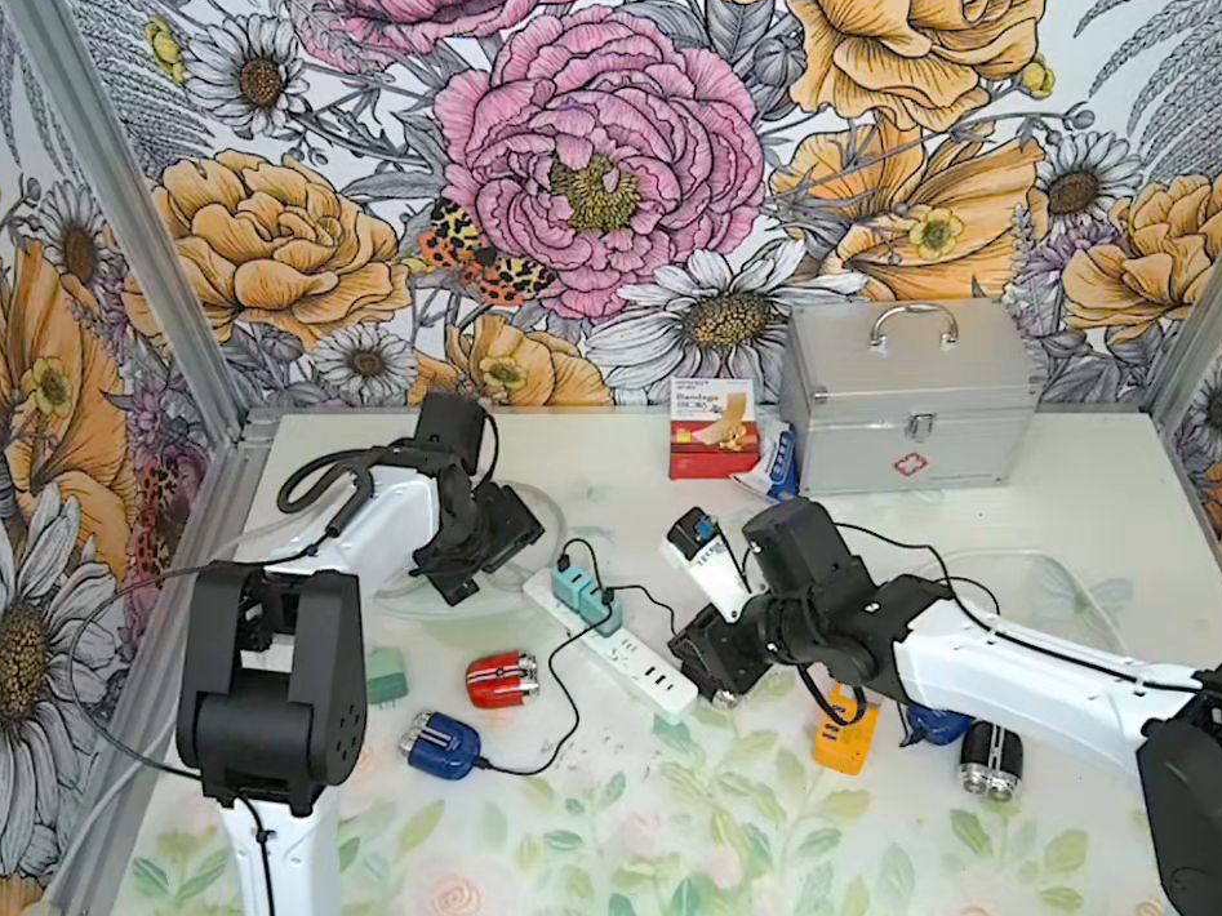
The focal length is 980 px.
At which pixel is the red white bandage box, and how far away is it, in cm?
(714, 428), 117.2 cm
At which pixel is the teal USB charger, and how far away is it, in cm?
(574, 590), 98.8 cm
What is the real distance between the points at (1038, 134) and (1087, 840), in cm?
68.6
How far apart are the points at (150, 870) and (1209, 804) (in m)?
0.843
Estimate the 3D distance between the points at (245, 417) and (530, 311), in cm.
41.0
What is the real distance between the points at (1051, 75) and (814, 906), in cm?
80.9
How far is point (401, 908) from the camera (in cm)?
85.4
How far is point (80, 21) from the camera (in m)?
0.901
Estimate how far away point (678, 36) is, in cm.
92.0
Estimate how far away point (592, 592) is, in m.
0.977
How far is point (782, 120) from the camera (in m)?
0.986
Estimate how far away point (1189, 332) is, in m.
1.172
